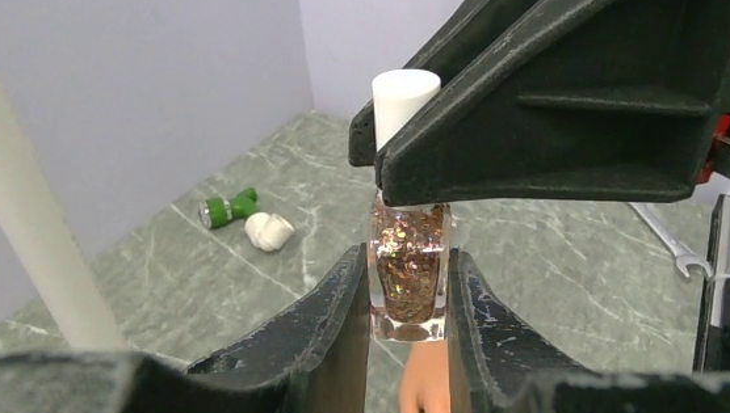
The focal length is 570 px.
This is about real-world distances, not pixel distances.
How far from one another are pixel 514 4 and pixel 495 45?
0.069ft

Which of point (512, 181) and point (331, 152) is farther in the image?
point (331, 152)

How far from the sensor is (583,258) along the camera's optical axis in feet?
2.246

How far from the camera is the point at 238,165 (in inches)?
36.27

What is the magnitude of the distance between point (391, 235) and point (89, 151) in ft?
2.219

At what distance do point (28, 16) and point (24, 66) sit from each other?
5.1 centimetres

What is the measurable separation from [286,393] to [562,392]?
0.122ft

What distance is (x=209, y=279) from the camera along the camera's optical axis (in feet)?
2.336

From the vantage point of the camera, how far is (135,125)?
30.12 inches

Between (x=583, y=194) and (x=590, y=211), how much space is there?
0.675 meters

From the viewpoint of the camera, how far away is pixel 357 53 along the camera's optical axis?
959 millimetres

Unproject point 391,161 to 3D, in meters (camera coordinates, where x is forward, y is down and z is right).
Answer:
(0.122, -0.010, 0.006)

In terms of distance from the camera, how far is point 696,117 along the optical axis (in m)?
0.129

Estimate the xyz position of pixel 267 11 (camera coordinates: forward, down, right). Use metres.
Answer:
(0.910, -0.308, -0.151)

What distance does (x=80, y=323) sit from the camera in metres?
0.313

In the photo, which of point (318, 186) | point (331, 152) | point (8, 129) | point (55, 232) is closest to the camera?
point (8, 129)

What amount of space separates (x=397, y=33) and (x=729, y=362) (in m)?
0.650

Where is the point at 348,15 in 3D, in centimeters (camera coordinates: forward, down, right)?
(92.9, -31.3, -2.4)

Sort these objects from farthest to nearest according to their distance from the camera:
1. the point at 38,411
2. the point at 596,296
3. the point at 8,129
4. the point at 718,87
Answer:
1. the point at 596,296
2. the point at 8,129
3. the point at 718,87
4. the point at 38,411

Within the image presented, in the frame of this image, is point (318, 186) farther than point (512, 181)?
Yes

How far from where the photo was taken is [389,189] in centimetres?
12.5

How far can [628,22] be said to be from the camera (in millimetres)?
124

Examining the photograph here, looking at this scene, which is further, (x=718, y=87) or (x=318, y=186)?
(x=318, y=186)
